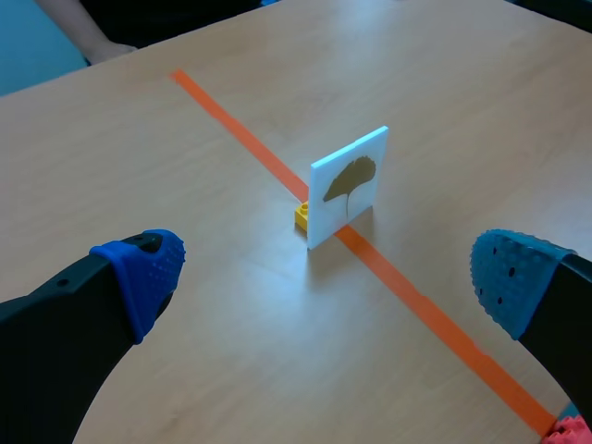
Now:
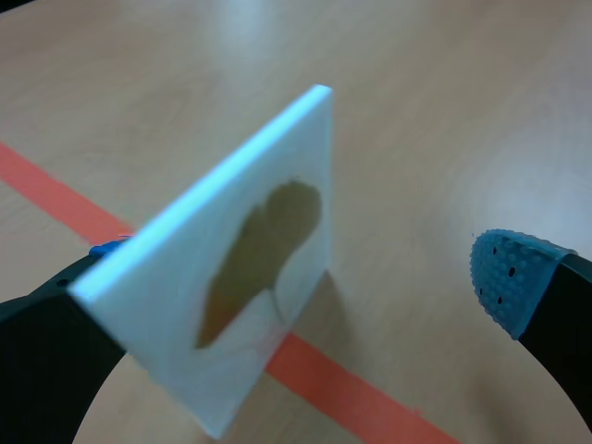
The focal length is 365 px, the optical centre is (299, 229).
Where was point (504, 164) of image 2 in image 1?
[482, 181]
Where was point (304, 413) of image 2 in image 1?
[347, 253]
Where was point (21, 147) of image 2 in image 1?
[233, 112]
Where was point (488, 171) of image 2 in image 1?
[471, 182]
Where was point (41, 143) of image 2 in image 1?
[243, 113]
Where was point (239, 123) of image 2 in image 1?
[347, 126]
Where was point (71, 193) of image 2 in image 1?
[258, 142]
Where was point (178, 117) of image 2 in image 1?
[315, 114]
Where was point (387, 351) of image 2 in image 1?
[388, 242]
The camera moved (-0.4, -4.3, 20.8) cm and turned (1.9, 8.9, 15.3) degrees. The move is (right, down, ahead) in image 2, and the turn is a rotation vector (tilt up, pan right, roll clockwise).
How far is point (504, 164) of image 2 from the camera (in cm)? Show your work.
Match in image 1: (482, 181)
Lens distortion: small
With the camera's turn undone = (482, 181) rotated by (-1.9, -8.9, -15.3) degrees = (400, 159)
Shift in x = 400 − 504 = -104 px
Pixels from centre = 400 − 299 = 101 px
Depth = (focal length × move right − pixels from centre × move ahead) ÷ shift = (365 × (-0.4) − 101 × 20.8) ÷ (-104) = (-146 − 2100.8) ÷ (-104) = -2246.8 ÷ (-104) = 21.6 cm
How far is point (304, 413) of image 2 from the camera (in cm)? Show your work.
Match in image 1: (347, 253)
Lens distortion: small
With the camera's turn undone = (347, 253) rotated by (-1.9, -8.9, -15.3) degrees = (297, 259)
Shift in y = 259 − 413 = -154 px
Pixels from centre = 259 − 229 = 30 px
Depth = (focal length × move down − pixels from centre × move ahead) ÷ shift = (365 × (-4.3) − 30 × 20.8) ÷ (-154) = (-1569.5 − 624) ÷ (-154) = -2193.5 ÷ (-154) = 14.2 cm
